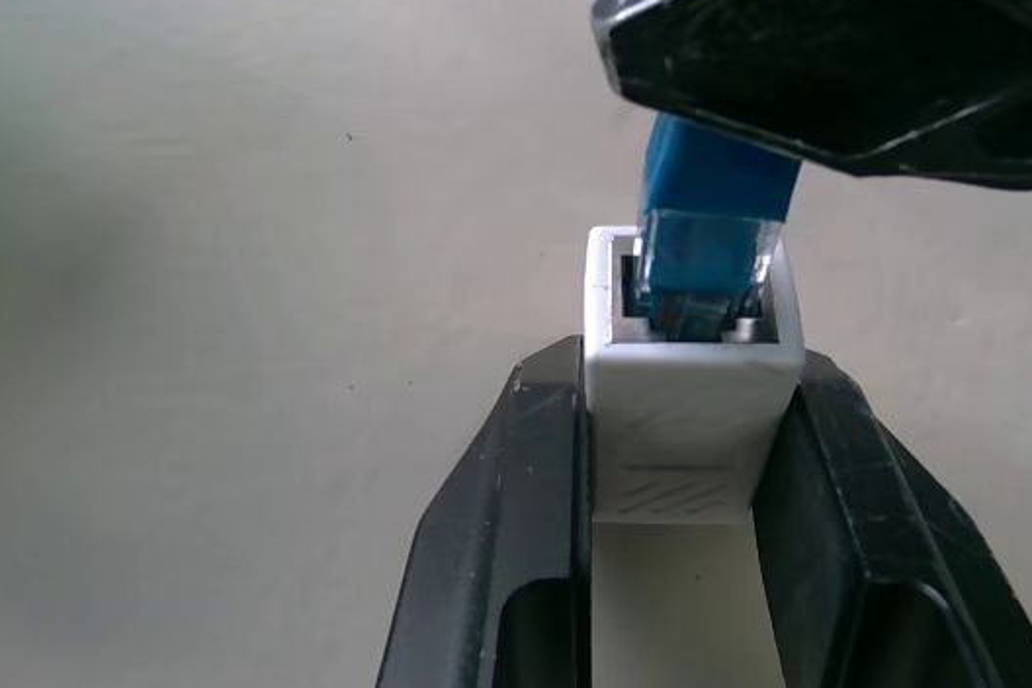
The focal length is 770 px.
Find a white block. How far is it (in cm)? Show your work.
Pixel: (687, 415)
Opposite edges: (585, 375), (800, 375)
Span in pixels = 800 - 585 = 215 px
Actual span ≈ 2.1 cm
Depth = focal length · actual span / span in pixels = 770 · 2.1 / 215 = 7.5 cm
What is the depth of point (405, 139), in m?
0.121
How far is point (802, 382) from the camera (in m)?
0.080
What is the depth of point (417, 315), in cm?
10.9
